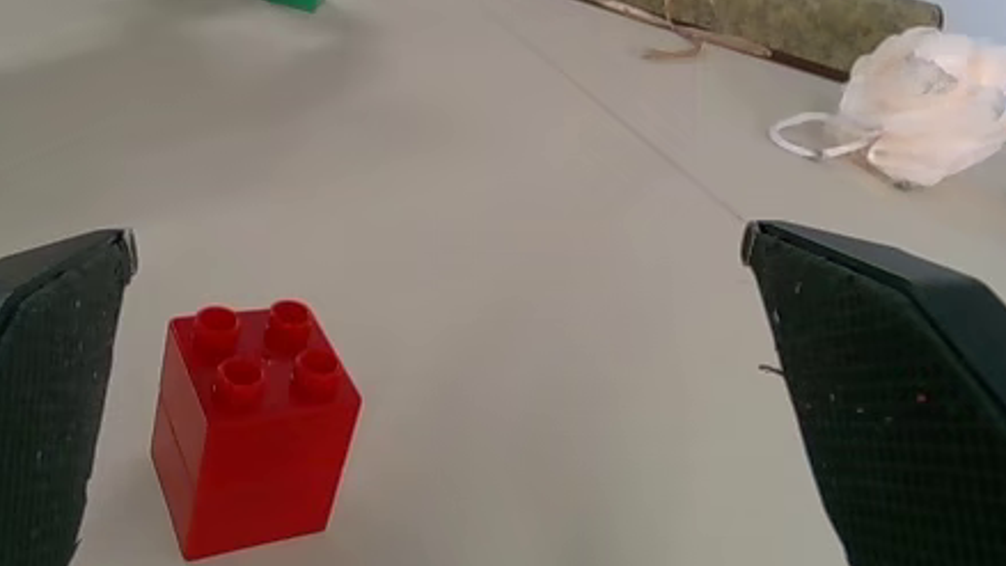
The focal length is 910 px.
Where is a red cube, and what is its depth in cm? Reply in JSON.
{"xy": [250, 427], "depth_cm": 16.6}
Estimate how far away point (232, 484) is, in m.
0.171
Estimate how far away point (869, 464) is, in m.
0.078
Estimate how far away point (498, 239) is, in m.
0.320
